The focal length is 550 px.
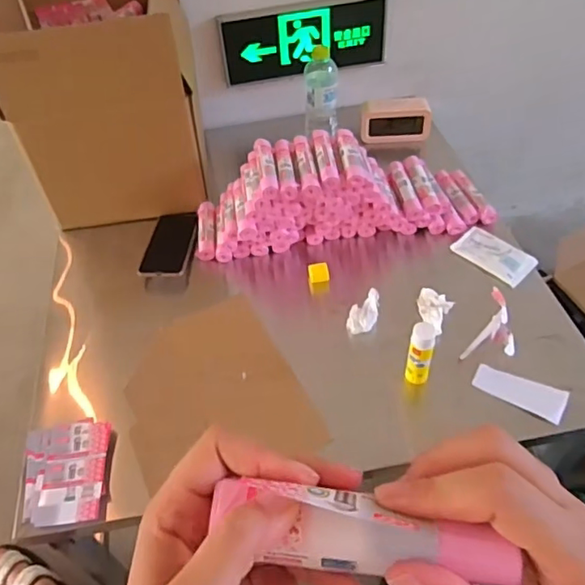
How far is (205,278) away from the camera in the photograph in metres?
0.978

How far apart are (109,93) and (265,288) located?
438mm

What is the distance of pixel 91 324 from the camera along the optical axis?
35.01 inches

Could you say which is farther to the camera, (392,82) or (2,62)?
(392,82)

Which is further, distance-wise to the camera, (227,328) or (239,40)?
(239,40)

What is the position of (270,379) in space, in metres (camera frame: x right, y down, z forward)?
(-0.034, 0.126, 0.829)

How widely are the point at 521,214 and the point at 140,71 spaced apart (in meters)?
1.370

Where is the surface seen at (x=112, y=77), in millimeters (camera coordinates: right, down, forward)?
(-278, -332, 796)

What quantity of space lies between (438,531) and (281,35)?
3.499 feet

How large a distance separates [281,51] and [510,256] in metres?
0.617

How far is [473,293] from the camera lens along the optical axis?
0.895m

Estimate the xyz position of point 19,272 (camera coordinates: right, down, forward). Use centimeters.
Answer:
(-93.1, -7.0, 180.6)

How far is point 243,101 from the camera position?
118.1cm

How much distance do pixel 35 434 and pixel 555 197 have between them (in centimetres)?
159.6

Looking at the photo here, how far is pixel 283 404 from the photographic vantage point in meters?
0.814

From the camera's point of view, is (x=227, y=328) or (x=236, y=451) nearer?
(x=236, y=451)

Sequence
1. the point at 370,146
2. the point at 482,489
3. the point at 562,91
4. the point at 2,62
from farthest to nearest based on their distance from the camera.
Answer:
the point at 562,91, the point at 370,146, the point at 2,62, the point at 482,489

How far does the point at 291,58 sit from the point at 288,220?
1.426 feet

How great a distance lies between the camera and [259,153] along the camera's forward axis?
0.887 m

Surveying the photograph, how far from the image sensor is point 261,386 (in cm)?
82.3

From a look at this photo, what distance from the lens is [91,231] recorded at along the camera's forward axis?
102.8 cm

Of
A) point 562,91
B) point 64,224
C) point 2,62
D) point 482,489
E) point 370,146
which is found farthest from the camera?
point 562,91

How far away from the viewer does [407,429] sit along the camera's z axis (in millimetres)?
832
